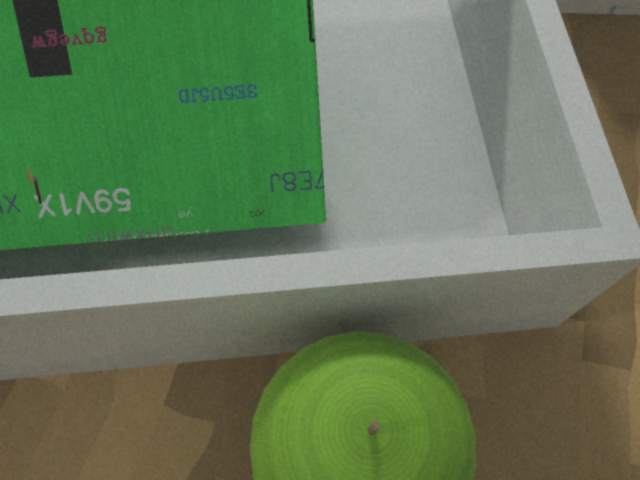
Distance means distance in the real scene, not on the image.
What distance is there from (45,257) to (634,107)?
0.960 feet

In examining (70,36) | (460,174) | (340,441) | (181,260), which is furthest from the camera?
(460,174)

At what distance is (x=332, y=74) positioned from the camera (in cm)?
30.0

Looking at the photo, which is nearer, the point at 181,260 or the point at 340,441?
the point at 340,441

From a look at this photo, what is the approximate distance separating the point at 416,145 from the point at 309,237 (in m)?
0.071

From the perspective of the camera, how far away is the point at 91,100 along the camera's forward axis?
0.637ft

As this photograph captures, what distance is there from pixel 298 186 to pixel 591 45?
0.205 meters

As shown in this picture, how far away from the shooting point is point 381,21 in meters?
0.316

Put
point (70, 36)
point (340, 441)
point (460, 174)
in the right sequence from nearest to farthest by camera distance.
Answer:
point (340, 441) → point (70, 36) → point (460, 174)

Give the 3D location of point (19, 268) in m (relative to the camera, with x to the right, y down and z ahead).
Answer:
(-0.130, 0.012, 0.253)

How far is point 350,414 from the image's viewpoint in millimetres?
166

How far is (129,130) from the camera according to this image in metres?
0.198

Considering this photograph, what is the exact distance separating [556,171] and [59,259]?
0.206 metres

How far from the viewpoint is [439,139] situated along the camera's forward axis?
284 millimetres

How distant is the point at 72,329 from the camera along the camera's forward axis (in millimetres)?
187

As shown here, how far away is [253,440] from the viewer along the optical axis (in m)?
0.185

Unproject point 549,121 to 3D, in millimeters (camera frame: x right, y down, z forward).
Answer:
(84, -43, 214)

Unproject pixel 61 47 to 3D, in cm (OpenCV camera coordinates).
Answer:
(-8.3, -6.2, 18.8)

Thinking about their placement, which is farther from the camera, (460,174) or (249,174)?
(460,174)

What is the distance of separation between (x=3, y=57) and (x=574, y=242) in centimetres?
19.0

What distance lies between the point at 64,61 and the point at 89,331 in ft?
0.288

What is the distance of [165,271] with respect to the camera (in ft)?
0.577
